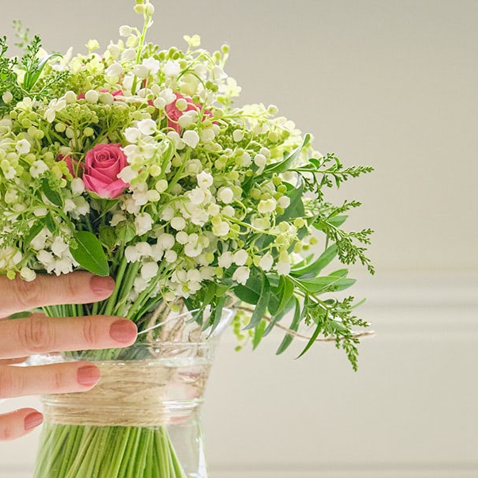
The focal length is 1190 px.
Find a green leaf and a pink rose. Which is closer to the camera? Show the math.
Green leaf: pixel (326, 284), depth ≈ 70.2 cm
Pink rose: pixel (105, 170), depth ≈ 63.4 cm
Compare the depths: 63.4 < 70.2
Closer to the camera: pink rose
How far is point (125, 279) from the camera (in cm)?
69.3
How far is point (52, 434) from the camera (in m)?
0.73
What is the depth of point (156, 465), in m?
0.72
